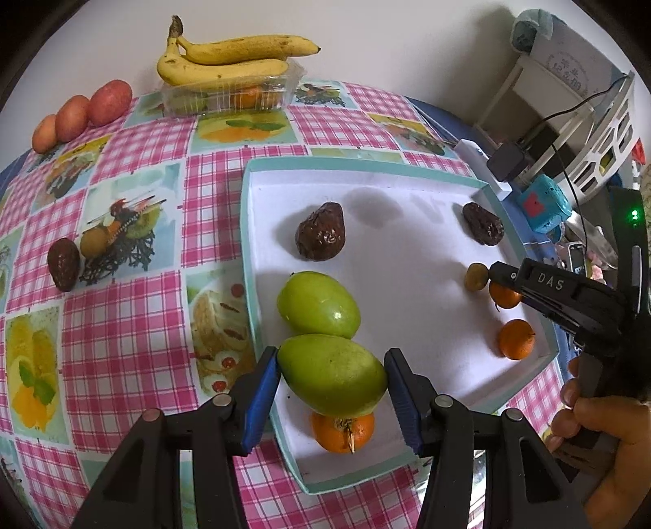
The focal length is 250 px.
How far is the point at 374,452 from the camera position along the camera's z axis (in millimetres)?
133

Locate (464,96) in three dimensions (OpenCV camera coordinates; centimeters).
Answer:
(32.0, -44.9, 39.9)

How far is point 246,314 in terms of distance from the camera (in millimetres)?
153

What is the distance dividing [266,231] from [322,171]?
0.07 metres

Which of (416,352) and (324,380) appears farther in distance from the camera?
(416,352)

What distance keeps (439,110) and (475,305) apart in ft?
1.56

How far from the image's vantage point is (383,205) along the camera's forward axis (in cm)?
21.6

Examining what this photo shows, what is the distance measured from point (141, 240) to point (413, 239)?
0.746ft

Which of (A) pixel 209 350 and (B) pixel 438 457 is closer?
(B) pixel 438 457

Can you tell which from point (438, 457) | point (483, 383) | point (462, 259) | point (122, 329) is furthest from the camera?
point (462, 259)

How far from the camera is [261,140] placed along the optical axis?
0.21 metres

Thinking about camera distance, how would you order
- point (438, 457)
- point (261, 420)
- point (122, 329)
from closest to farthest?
point (438, 457), point (261, 420), point (122, 329)

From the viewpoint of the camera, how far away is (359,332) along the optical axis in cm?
16.3

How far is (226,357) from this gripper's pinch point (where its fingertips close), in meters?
0.06

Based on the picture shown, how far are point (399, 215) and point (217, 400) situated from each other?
205 mm

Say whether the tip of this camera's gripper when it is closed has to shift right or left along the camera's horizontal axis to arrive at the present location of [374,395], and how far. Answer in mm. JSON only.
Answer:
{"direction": "right", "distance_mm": 19}

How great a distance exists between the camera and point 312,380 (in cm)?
9.4

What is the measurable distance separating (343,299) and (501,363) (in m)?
0.17

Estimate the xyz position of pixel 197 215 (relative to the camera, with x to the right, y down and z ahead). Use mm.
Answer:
(-104, -56, 173)

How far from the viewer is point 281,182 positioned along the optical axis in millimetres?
194

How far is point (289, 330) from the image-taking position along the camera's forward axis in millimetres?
153

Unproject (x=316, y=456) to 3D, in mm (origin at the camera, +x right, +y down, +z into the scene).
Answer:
(-8, 103, 125)

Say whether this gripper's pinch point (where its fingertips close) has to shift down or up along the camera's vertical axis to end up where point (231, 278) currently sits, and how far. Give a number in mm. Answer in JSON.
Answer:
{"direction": "up", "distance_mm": 40}

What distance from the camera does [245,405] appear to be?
0.07 meters

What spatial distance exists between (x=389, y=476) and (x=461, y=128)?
59.8cm

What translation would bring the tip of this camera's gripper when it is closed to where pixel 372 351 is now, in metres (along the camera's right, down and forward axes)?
(0.029, 0.009, 0.030)

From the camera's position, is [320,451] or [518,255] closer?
[320,451]
